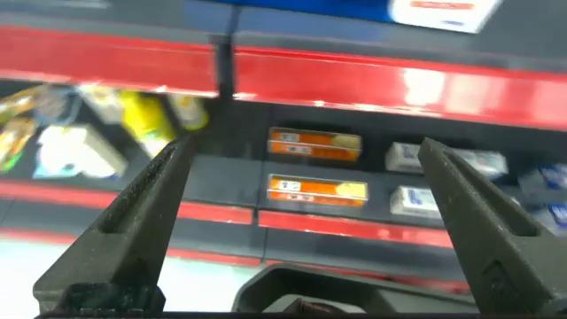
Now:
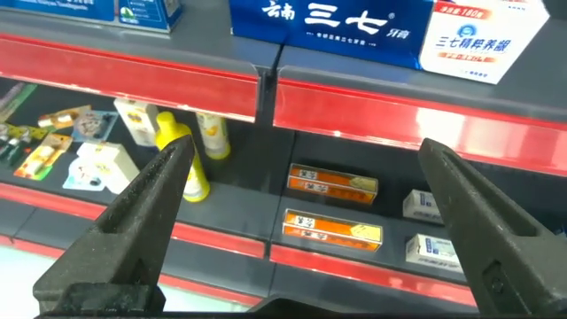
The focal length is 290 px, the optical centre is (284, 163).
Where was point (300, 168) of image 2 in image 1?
[281, 132]
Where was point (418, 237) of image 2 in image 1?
[402, 189]
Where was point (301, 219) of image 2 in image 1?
[286, 183]
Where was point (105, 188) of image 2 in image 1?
[81, 172]
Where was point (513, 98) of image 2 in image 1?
[494, 49]
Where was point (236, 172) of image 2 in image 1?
[215, 141]
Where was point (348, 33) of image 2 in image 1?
out of view
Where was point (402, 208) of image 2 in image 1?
[385, 162]
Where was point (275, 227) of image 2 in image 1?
[260, 192]
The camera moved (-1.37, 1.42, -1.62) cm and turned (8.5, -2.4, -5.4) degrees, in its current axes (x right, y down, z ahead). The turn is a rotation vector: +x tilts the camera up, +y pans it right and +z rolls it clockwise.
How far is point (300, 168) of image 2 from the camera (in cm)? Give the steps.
Match in image 1: (281, 132)
Lens distortion: small
Corrected for the turn = (281, 132) rotated by (-8.5, 2.4, 5.4) degrees = (294, 176)
Shift in y = 176 - 168 = 8 px, too small to triangulate
Depth by eye ≈ 63.2 cm
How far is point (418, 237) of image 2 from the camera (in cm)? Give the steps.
Match in image 1: (402, 189)
Lens distortion: small
Corrected for the turn = (402, 189) rotated by (-8.5, 2.4, 5.4) degrees = (415, 246)
Shift in y = 246 - 237 = 9 px, too small to triangulate
Depth by eye ≈ 54.0 cm
